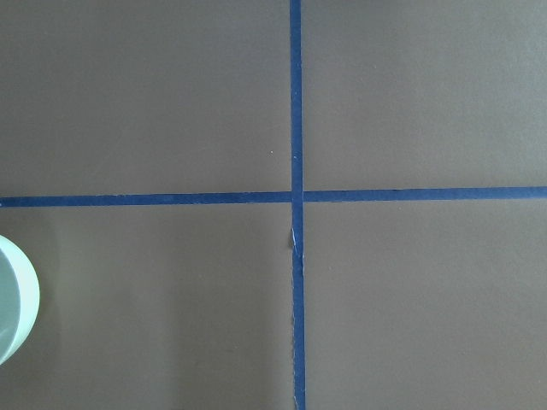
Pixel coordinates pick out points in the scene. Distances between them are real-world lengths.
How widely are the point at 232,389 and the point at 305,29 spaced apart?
1.101 ft

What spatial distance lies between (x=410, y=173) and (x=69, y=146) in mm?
321

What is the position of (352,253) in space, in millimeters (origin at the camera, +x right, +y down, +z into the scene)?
(70, 44, 353)

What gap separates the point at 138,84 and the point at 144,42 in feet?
0.134

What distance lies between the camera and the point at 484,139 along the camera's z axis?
34.7 cm

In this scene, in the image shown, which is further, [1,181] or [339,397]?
[1,181]

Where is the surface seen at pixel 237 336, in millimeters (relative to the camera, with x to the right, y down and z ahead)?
(-34, 121, 359)

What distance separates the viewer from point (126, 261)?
37.1 centimetres

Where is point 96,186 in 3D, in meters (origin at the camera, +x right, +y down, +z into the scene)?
(-0.170, -0.016, 0.376)

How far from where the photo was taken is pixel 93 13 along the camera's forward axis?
38.4 centimetres

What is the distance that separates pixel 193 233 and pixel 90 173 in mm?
116

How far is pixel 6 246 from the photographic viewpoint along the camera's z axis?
0.333 metres

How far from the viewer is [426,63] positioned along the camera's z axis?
0.354 metres

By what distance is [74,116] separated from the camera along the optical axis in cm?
38.1

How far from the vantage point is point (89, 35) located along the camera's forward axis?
38.3cm

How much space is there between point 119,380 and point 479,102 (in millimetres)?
413

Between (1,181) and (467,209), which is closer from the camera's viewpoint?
(467,209)

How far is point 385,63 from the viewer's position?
1.172 ft

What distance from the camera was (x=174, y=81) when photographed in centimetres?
37.4

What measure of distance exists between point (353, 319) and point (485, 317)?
113mm
